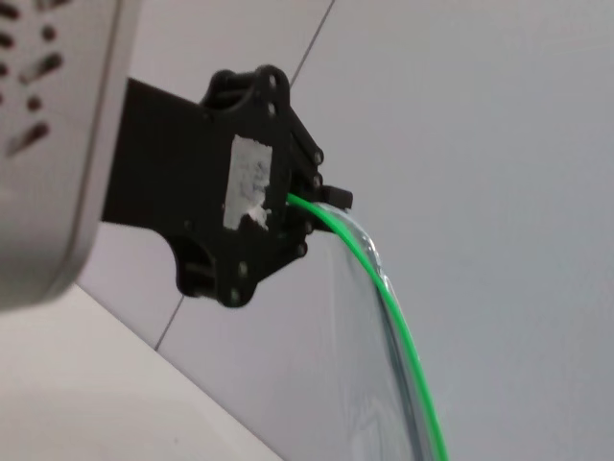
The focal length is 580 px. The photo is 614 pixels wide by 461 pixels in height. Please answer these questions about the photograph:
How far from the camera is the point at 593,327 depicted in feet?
1.345

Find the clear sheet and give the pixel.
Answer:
(368, 385)

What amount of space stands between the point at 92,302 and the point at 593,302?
47.5 centimetres

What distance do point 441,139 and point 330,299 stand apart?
6.31 inches

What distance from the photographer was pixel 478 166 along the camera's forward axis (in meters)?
0.453

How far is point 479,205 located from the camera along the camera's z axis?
45.0cm

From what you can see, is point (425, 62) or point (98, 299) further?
point (98, 299)

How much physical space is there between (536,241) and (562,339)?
0.236 feet

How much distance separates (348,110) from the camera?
0.503m

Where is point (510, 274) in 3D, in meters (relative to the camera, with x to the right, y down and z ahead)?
(0.148, 0.032, 0.437)

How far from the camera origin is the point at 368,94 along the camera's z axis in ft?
1.627

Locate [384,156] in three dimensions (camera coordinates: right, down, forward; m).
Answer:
(0.059, -0.063, 0.484)

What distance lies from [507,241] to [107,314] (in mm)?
401

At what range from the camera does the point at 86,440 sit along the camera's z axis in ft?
1.324

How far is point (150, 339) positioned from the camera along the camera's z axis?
574mm

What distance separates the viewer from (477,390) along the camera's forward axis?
43.9cm

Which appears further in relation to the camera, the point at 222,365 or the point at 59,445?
the point at 222,365
